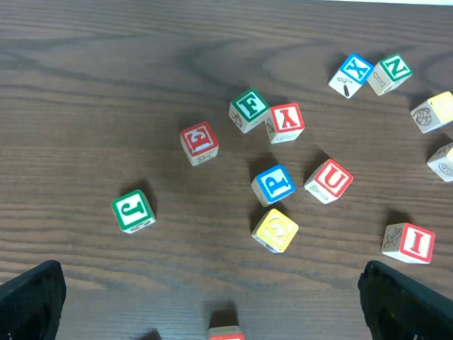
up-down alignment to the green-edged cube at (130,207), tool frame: Down: 0.083 m.
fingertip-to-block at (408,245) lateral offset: Right: 0.186 m.
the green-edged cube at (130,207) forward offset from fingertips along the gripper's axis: 0.169 m.
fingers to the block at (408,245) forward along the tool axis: 0.154 m.
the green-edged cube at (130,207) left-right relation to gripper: Left.
